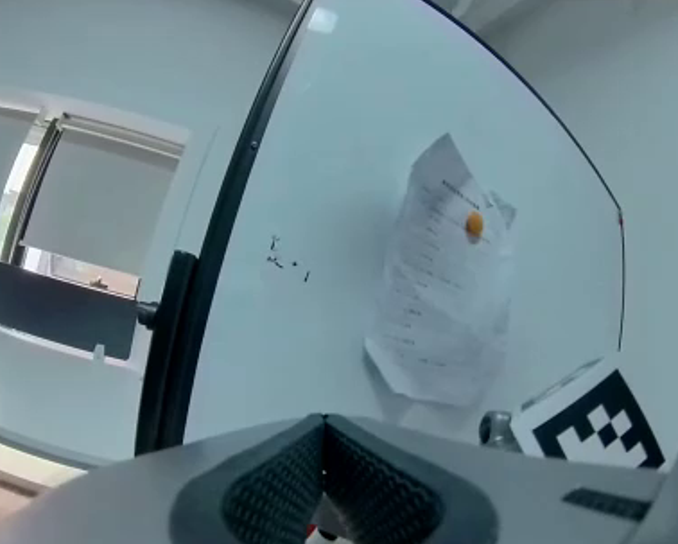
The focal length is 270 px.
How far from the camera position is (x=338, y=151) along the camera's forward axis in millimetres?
267

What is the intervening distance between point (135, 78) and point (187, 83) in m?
0.259

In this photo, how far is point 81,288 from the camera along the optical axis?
75.9cm

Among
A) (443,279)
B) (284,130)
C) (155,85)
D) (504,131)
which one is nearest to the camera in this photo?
(284,130)

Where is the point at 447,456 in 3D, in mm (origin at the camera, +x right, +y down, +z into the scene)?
(34, 56, 71)

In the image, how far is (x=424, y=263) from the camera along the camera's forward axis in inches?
11.84

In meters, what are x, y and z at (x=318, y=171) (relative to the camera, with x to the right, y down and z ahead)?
(-0.019, -0.099, 0.256)

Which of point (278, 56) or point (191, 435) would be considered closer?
point (191, 435)

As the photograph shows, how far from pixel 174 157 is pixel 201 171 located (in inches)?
7.92

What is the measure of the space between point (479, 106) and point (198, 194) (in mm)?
1131

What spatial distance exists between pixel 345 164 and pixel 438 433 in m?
0.332

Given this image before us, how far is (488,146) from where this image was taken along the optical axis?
1.236ft

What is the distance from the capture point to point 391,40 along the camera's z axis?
1.048 ft

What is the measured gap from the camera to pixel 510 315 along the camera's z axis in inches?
14.28

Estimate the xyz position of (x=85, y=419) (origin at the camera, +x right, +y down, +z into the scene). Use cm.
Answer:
(-97.8, 57.0, 71.2)

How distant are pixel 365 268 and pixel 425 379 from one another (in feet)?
0.487

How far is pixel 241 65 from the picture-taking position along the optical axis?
1167mm

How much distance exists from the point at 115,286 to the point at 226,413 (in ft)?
4.043

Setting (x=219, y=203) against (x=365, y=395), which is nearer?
(x=219, y=203)

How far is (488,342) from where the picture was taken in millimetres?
338

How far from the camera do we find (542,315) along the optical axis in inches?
15.92

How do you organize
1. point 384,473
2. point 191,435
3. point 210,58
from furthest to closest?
point 210,58 > point 191,435 > point 384,473

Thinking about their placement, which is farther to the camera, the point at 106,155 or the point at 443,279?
the point at 106,155
